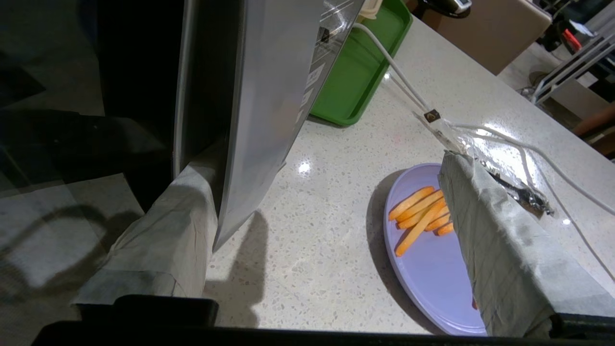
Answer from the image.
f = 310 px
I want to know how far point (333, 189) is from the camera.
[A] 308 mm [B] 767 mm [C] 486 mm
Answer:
[A]
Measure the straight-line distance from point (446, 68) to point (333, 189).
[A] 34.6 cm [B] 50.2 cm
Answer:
[A]
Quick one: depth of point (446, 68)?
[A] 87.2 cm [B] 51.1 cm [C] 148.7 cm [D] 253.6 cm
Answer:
[B]
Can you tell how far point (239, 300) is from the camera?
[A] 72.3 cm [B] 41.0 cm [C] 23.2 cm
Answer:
[C]
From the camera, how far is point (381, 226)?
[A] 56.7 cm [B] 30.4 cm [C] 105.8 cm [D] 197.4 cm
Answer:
[B]
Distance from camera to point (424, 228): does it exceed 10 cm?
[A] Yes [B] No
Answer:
[A]
